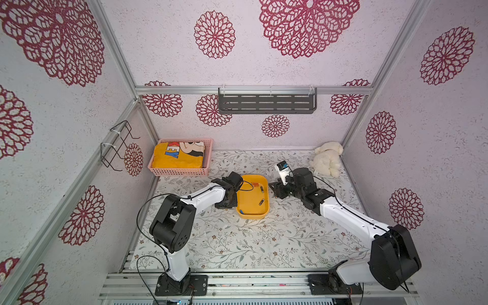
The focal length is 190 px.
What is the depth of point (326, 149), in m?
1.14
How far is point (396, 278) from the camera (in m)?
0.42
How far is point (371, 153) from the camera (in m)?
1.01
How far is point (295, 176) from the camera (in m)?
0.67
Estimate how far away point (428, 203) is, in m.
0.70
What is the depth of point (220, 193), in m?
0.65
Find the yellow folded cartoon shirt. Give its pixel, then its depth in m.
(190, 154), 1.121 m
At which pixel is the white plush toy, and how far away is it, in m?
(326, 160), 1.053 m
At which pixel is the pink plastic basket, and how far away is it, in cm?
(170, 156), 109.2 cm
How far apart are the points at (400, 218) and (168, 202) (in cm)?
94.4
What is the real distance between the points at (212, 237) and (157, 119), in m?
0.73
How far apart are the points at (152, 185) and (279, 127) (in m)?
0.84
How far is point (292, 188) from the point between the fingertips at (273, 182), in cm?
14.5
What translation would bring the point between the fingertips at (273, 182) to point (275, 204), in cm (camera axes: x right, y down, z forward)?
3.2, 12.6, 13.4
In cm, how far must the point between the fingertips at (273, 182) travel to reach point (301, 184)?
20.3
